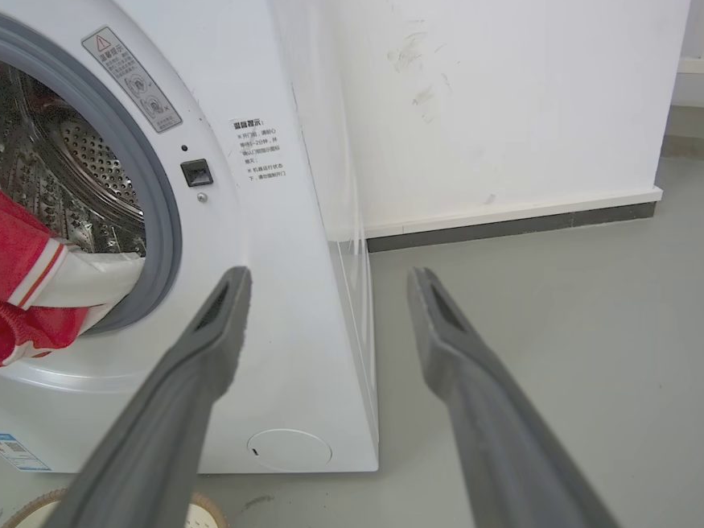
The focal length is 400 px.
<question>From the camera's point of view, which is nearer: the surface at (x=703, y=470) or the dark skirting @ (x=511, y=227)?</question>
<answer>the surface at (x=703, y=470)</answer>
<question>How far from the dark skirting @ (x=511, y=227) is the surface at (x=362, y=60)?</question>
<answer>0.534 m</answer>
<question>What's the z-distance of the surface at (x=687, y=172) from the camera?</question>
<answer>1.117 m</answer>
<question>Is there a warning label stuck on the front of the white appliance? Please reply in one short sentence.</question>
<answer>Yes, there is a grey label with a warning triangle on its front.</answer>
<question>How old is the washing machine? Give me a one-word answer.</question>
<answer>Unknown</answer>
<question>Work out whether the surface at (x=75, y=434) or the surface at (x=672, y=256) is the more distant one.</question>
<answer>the surface at (x=672, y=256)</answer>
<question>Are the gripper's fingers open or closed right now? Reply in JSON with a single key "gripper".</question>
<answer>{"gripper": "open"}</answer>
